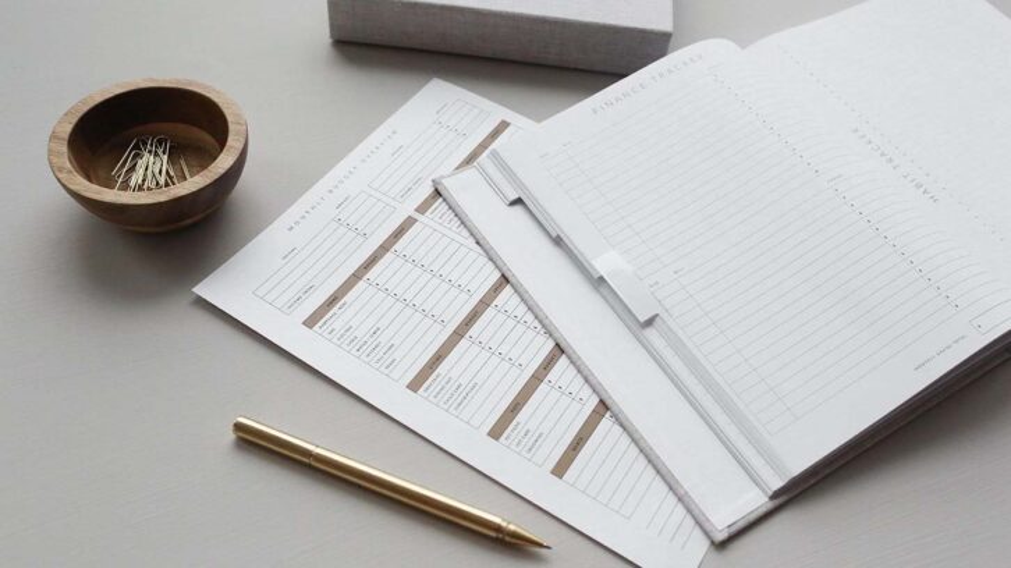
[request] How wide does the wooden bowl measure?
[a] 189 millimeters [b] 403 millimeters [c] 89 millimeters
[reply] [c] 89 millimeters
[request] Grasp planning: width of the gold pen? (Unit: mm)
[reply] 7 millimeters
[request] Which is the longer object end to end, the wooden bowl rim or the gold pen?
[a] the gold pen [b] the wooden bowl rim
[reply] [a] the gold pen
